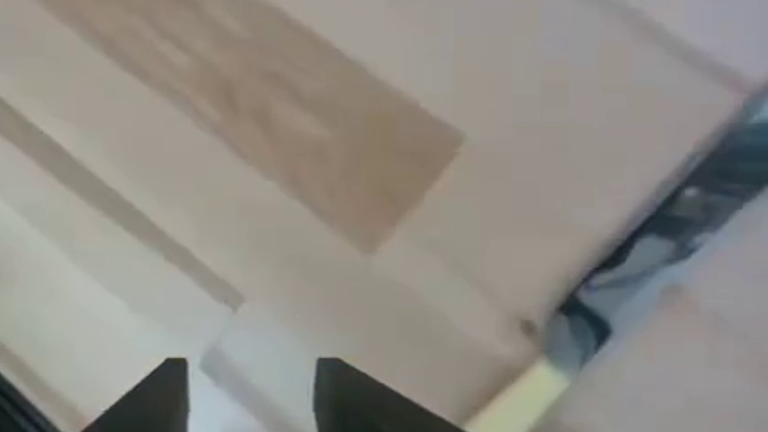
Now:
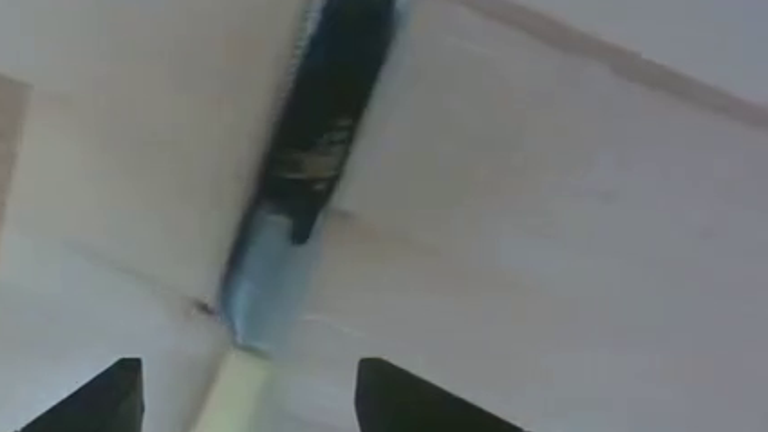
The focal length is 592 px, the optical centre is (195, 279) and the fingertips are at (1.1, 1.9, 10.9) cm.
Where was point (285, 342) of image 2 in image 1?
[593, 367]
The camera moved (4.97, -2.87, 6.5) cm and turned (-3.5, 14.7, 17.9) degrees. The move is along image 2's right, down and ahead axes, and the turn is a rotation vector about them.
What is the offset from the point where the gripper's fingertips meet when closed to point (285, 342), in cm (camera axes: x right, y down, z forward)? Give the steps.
Same point in image 1: (593, 367)
Lens distortion: small
With the camera's turn undone = (593, 367) rotated by (3.5, -14.7, -17.9) degrees = (404, 233)
Parallax in x = 404 - 285 = 119 px
Pixels from centre = 404 - 195 = 209 px
Depth = (focal length * move right - pixels from centre * move ahead) / parallax = (592 * 4.97 - 209 * 6.5) / 119 = (2942.24 - 1358.5) / 119 = 1583.74 / 119 = 13.3 cm
Right of the camera = (x - centre x) * depth / focal length = (285 - 195) * 13.3 / 592 = 2.0 cm
Down from the camera = (y - centre y) * depth / focal length = (342 - 279) * 13.3 / 592 = 1.4 cm
Offset = (right, down, depth) - fingertips = (2.0, 1.4, 13.3) - (1.1, 1.9, 10.9) = (0.9, -0.5, 2.4) cm
Between the fingers? no
